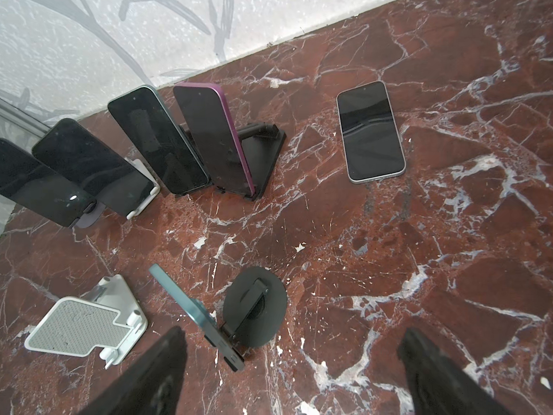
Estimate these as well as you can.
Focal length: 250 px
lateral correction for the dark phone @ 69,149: left
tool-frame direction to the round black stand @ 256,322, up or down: down
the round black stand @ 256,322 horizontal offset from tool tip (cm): 3.8 left
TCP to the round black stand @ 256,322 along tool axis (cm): 14.0
